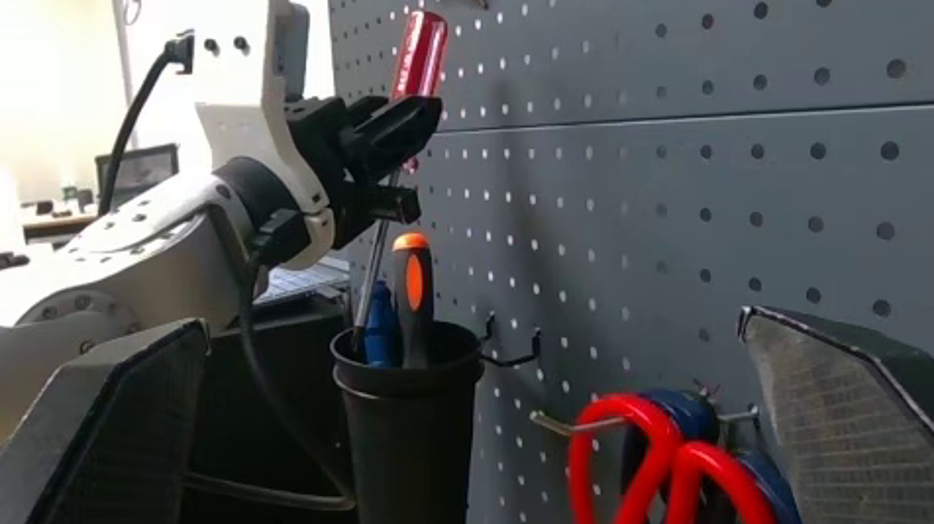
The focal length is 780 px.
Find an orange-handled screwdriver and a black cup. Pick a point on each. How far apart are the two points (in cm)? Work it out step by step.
Orange-handled screwdriver: pixel (413, 260), depth ≈ 42.0 cm
Black cup: pixel (409, 417), depth ≈ 39.5 cm
Difference across the image ≈ 8.0 cm
Depth difference = 42.0 - 39.5 = 2.5 cm
Straight-line distance = sqrt(difference across the image^2 + depth difference^2) = sqrt(8.0^2 + 2.5^2) = 8.4 cm
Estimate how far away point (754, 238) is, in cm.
26.7
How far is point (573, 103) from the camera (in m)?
0.35
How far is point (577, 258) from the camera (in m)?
0.36
